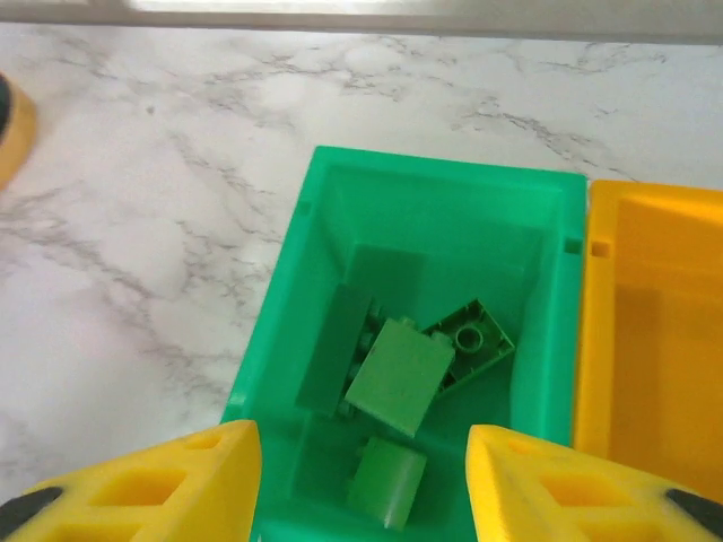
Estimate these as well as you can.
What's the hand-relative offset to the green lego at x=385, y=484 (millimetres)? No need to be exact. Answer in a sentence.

Measured from the fingertips in the gripper frame, the green lego at x=385, y=484 lies 9 mm to the right, 89 mm down and 65 mm forward.

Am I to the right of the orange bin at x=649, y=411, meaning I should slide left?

nope

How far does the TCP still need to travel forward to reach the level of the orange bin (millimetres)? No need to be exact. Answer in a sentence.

The axial distance from the jaws to the orange bin is 96 mm.

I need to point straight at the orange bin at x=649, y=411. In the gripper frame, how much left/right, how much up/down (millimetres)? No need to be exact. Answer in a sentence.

It's 136 mm to the right and 76 mm down in the gripper's frame.

